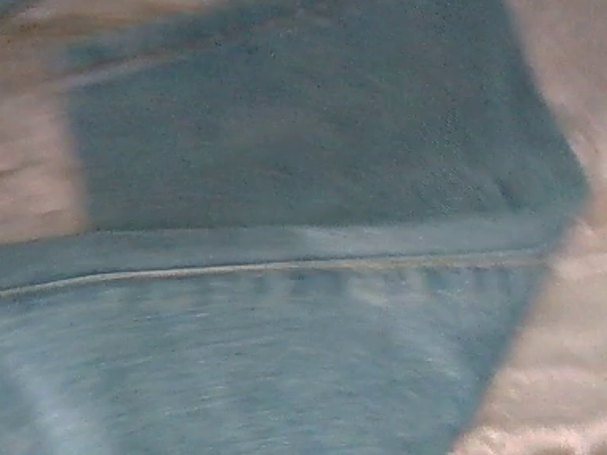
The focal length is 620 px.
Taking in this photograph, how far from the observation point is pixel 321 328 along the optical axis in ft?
0.77

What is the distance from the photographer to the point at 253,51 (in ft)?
0.81

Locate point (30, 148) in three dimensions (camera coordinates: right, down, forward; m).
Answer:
(-0.107, -0.031, 0.240)

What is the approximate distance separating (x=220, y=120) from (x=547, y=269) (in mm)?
136

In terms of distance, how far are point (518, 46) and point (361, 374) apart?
138mm

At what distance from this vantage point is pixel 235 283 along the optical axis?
0.23 metres

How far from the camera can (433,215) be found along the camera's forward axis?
240 mm

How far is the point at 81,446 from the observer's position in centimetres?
22.5

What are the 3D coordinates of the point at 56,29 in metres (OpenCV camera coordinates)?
(-0.098, -0.078, 0.246)

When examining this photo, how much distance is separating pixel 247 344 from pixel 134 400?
4.8cm

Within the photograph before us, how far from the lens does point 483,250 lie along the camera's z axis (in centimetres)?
23.9

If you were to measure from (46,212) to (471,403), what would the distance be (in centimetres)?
17.8

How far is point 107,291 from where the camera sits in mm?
233

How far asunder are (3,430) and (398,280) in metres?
0.16

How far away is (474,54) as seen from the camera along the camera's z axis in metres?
0.25

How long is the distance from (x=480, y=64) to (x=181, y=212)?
127mm

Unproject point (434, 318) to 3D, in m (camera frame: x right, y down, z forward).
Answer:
(0.049, 0.035, 0.235)

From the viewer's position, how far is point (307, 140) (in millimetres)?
243
